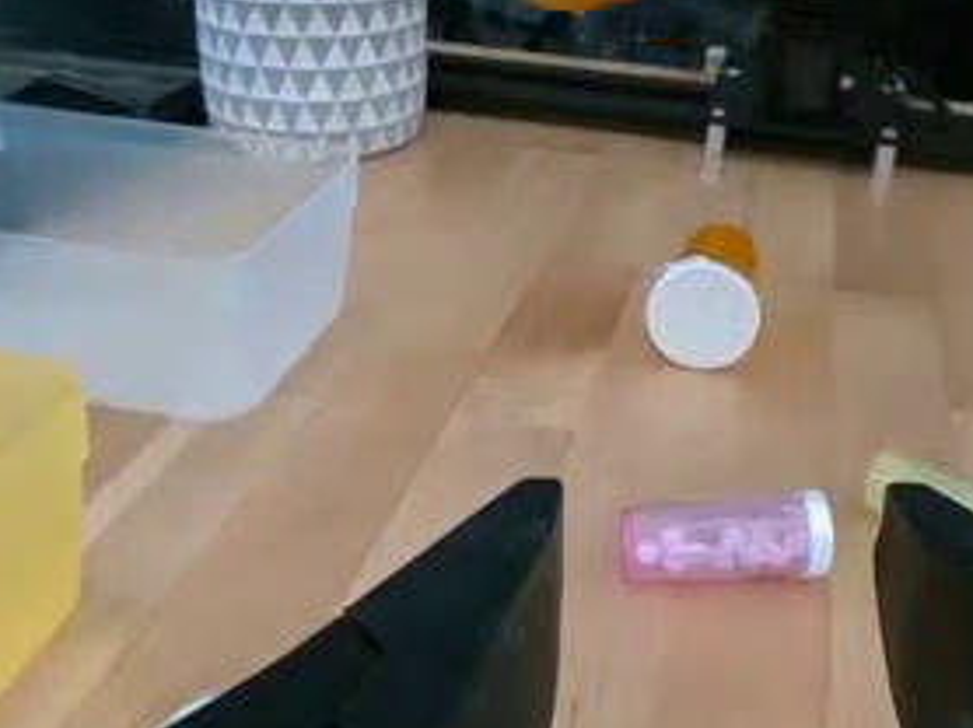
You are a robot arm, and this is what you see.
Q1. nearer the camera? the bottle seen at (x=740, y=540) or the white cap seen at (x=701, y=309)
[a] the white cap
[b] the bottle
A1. [b]

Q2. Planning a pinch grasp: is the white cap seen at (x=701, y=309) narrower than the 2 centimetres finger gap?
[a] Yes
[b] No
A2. [b]

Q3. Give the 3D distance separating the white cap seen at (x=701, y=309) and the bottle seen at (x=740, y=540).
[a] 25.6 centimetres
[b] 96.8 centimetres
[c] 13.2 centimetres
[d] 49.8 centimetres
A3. [c]

